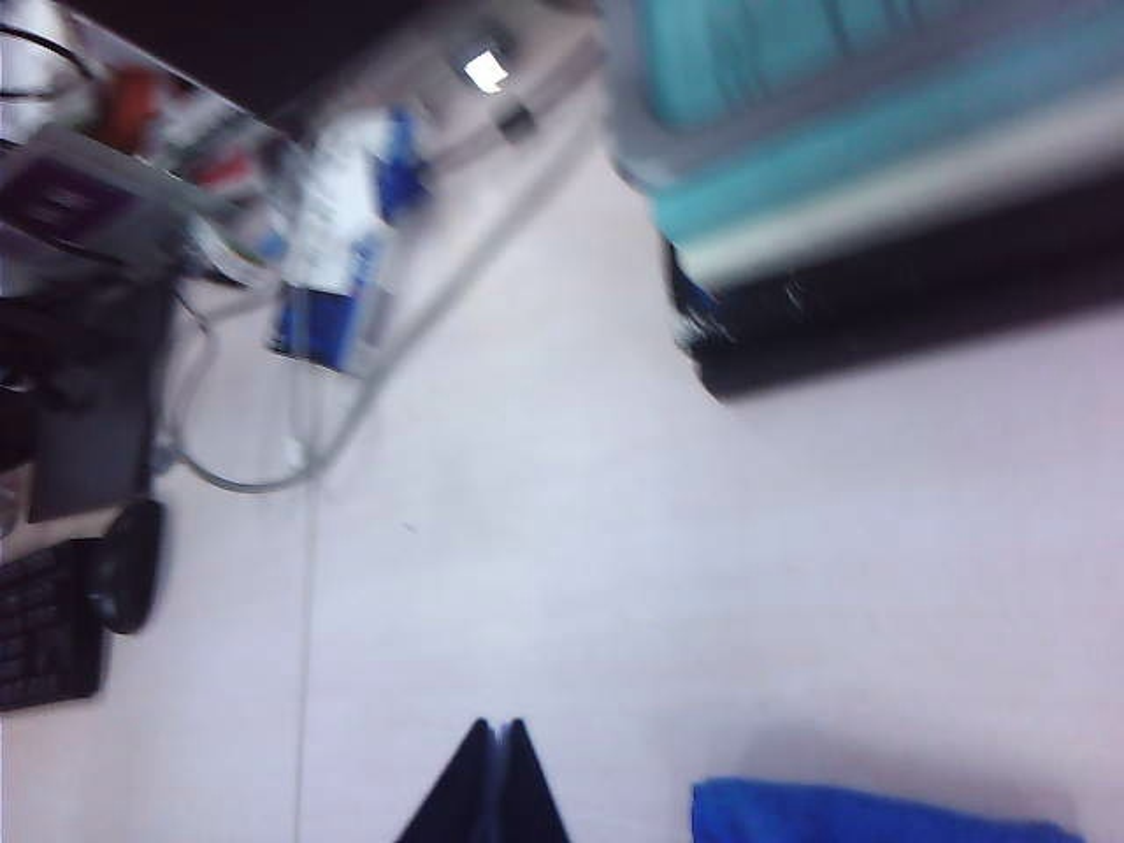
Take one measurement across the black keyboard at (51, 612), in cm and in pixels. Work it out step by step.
Actual size ≈ 13.3 cm
Endpoints: (51, 548), (51, 701)
Apparent size = 701 − 548 = 153 px
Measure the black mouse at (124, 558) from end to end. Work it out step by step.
Actual size ≈ 10.4 cm
Endpoints: (113, 630), (133, 503)
Apparent size = √((133 − 113)² + (630 − 503)²) = 129 px
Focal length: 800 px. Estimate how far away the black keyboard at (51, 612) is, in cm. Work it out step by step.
Distance = focal length × actual size / apparent size = 800 × 13.3 / 153 = 69.5 cm
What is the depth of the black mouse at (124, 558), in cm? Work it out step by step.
Distance = focal length × actual size / apparent size = 800 × 10.4 / 129 = 64.5 cm
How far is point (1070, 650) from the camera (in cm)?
29.8
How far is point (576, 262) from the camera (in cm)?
47.9
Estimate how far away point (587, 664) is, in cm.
41.8
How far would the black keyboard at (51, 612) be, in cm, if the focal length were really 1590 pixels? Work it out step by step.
Distance = focal length × actual size / apparent size = 1590 × 13.3 / 153 = 138.2 cm
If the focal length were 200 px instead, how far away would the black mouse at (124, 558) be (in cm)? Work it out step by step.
Distance = focal length × actual size / apparent size = 200 × 10.4 / 129 = 16.1 cm
